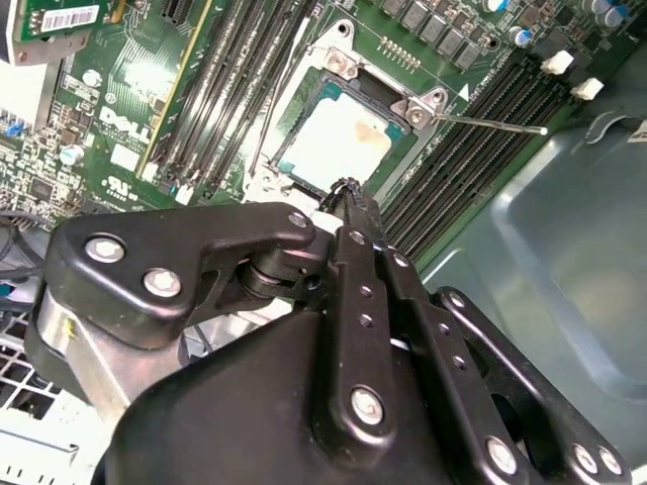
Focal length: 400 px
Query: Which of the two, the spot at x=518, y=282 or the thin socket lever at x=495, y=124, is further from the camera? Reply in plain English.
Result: The more distant is the spot at x=518, y=282.
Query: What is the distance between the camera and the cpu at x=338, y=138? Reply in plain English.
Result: 202 millimetres from the camera.
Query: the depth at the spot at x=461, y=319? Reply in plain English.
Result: Its depth is about 117 millimetres.
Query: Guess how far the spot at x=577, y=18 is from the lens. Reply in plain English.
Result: 179 millimetres, roughly.
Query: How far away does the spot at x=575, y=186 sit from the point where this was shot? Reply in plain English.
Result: Somewhere near 188 millimetres.
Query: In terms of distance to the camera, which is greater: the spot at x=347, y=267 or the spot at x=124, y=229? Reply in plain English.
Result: Farther: the spot at x=347, y=267
